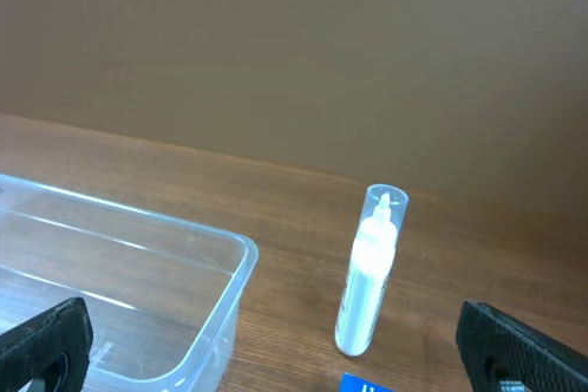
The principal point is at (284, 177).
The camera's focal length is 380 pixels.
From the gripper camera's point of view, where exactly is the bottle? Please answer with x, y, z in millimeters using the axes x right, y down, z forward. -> (63, 51, 271)
